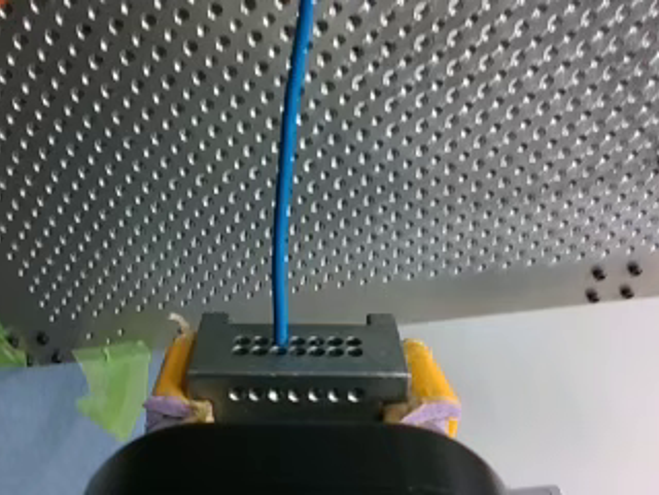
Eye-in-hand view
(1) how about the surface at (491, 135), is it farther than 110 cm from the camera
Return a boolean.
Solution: False
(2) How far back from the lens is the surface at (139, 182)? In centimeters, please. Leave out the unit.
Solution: 44.7
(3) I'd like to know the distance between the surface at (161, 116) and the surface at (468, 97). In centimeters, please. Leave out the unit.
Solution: 20.4
